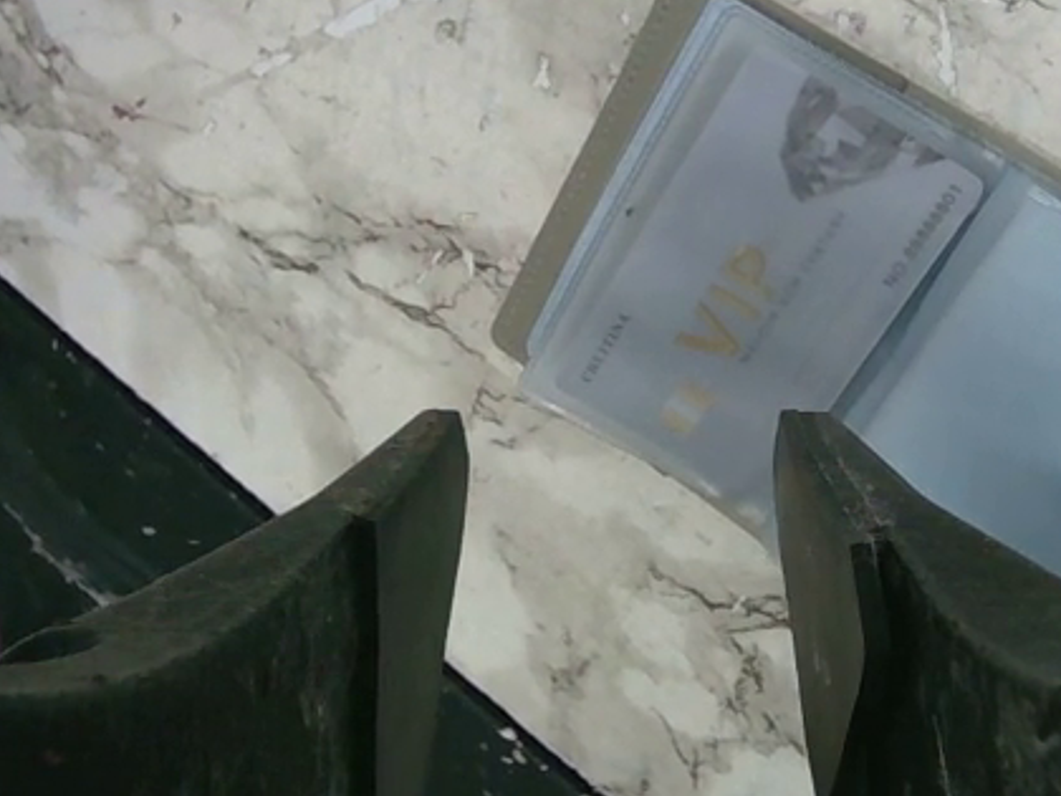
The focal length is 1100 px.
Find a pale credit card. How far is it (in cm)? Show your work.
Position in the image: (802, 221)
Opposite edges: (629, 442), (868, 107)
Size in the image = sqrt((868 - 629)^2 + (442 - 107)^2) = 412 px
Actual size ≈ 8.8 cm
Depth = focal length * actual size / size in the image = 1100 * 8.8 / 412 = 23.5 cm
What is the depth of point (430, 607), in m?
0.123
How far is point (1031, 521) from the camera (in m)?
0.208
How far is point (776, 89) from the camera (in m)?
0.215
